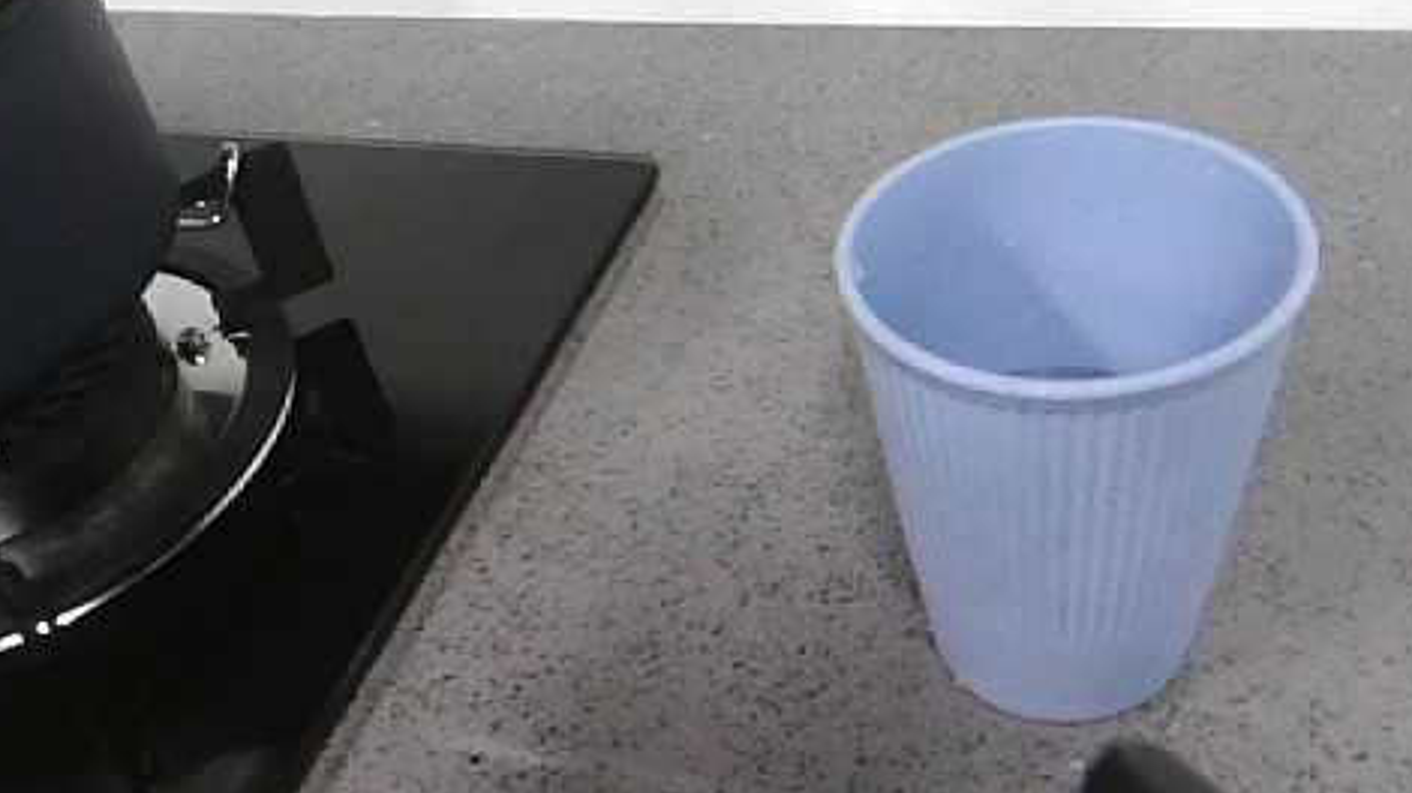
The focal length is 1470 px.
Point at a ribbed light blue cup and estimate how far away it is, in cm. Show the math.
Pixel: (1077, 289)
Edge pixels: (943, 659), (1123, 120)
Size in the image = sqrt((1123 - 943)**2 + (659 - 120)**2) = 568 px
Actual size ~ 11.8 cm
Depth = focal length * actual size / size in the image = 1470 * 11.8 / 568 = 30.5 cm
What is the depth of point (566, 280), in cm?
45.6
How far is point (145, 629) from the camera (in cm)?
37.4
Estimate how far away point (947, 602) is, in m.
0.298
